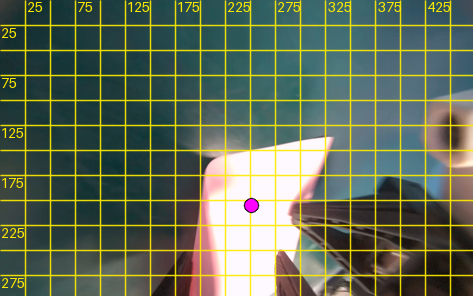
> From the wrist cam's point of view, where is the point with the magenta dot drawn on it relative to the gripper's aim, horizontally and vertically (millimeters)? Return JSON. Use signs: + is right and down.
{"right_mm": 14, "down_mm": -7}
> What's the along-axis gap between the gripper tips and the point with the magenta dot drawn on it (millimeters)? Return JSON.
{"estimate_mm": 33}
